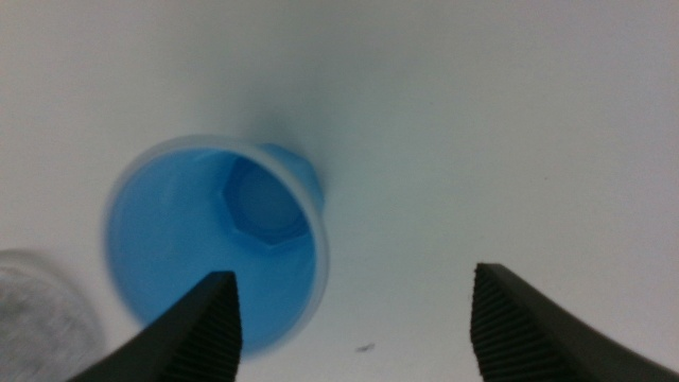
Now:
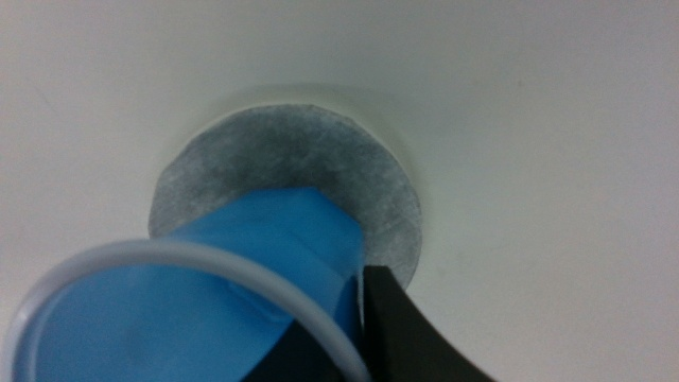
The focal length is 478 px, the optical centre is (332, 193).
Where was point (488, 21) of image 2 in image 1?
[66, 196]
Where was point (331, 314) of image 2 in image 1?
on the gripper
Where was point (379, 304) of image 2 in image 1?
on the gripper
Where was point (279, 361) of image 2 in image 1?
on the gripper
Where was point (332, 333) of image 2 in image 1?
on the gripper
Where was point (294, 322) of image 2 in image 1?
on the gripper
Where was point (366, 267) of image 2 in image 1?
on the gripper
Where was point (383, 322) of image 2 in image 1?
on the gripper
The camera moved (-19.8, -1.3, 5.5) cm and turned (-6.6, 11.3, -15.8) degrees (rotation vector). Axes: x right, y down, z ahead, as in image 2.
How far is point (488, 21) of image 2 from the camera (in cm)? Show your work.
Match in image 1: (66, 196)
Lens distortion: small
Corrected for the turn = (66, 196) rotated by (6.6, -11.3, 15.8) degrees = (-60, 38)
Shift in x = -60 - 488 = -548 px
Pixels from centre = -60 - 332 = -392 px
Depth = (focal length · move right - pixels from centre · move ahead) / shift = (478 · (-19.8) - (-392) · 5.5) / (-548) = (-9464.4 - (-2156)) / (-548) = -7308.4 / (-548) = 13.3 cm
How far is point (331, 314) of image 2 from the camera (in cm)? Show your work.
Match in image 1: it moves with the camera, so can't triangulate
Depth ≈ 9.2 cm
